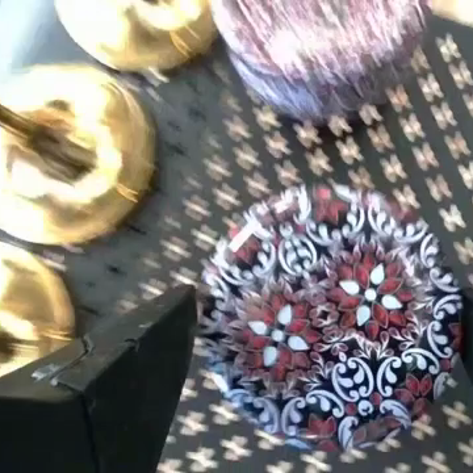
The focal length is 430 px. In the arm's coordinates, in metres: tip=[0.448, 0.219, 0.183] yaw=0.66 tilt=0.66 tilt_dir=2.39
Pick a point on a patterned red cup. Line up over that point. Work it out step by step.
Patterned red cup: pixel (333, 315)
Where the gripper would land: (327, 315)
Gap right in the image: about 0.002 m
Gap up in the image: about -0.002 m
Image right, in the arm's axes = (cos(yaw), sin(yaw)) = (cos(0.66), sin(0.66)) = (0.790, 0.613)
Image up, in the arm's axes = (-sin(yaw), cos(yaw)) = (-0.613, 0.790)
Move = gap right * image right + gap up * image up = 0.002 * (0.790, 0.613) + (-0.002) * (-0.613, 0.790) = (0.003, 0.000) m
Goal = tip + move = (0.448, 0.219) + (0.003, 0.000) = (0.451, 0.219) m
Distance to move = sqrt(0.003^2 + 0.000^2) = 0.003 m
Lined up already (within 0.02 m)? 0.003 < 0.02, so yes
